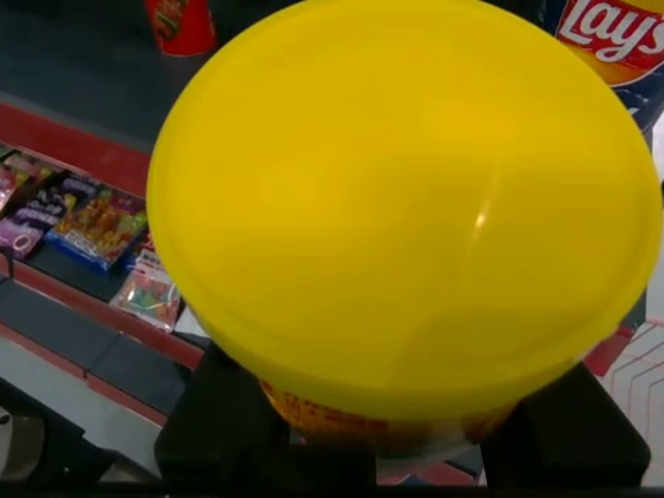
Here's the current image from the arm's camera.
distance camera the surface at (663, 85)
around 18.8 centimeters
distance camera the surface at (111, 271)
around 80.6 centimeters
distance camera the surface at (601, 58)
around 19.2 centimeters
distance camera the surface at (150, 321)
around 74.9 centimeters
distance camera the surface at (51, 345)
around 117.9 centimeters
distance camera the surface at (0, 220)
around 88.8 centimeters
Checking: how far is the surface at (32, 358) from my camera right now?
around 123.5 centimeters
